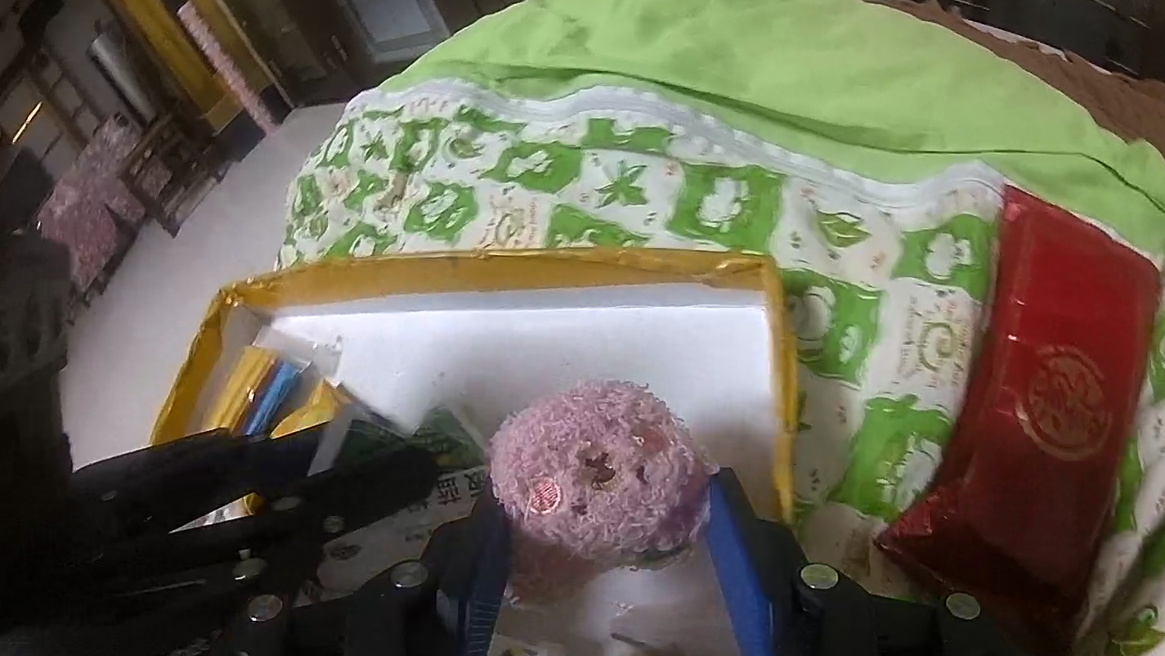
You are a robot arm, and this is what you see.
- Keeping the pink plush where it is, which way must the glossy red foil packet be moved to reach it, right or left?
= left
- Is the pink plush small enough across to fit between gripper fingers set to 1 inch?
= nope
